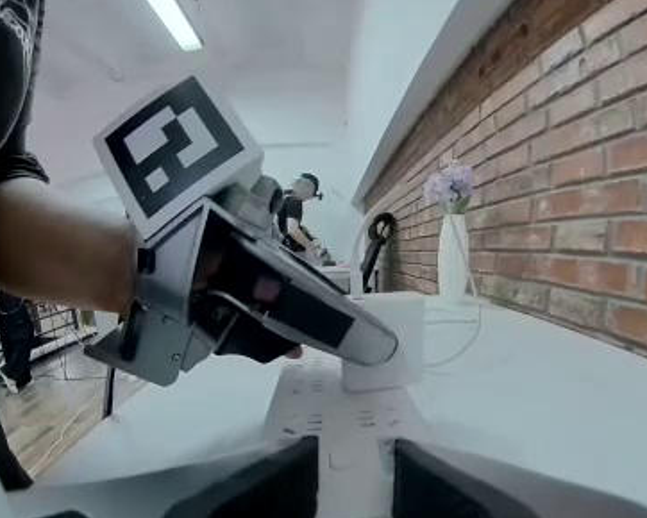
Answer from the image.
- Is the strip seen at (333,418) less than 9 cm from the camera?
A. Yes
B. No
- B
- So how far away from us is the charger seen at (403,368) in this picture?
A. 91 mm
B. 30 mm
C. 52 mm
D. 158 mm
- D
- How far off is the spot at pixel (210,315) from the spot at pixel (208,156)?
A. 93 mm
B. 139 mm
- A
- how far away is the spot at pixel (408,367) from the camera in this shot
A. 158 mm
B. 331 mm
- A
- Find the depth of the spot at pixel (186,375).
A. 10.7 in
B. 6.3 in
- A
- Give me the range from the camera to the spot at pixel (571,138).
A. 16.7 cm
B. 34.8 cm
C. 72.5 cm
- B
